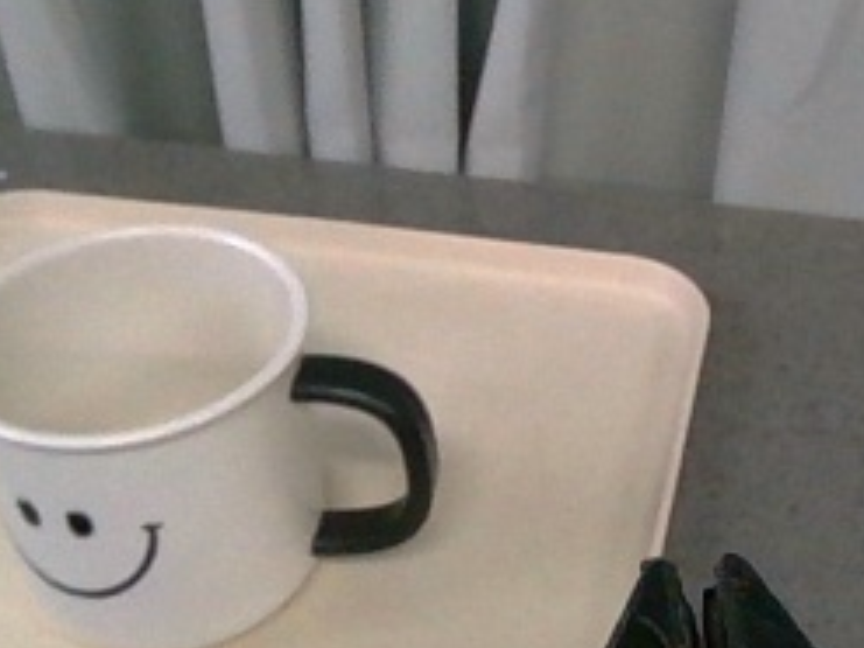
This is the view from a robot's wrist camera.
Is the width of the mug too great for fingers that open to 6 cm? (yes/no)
yes
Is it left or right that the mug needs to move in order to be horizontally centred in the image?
right
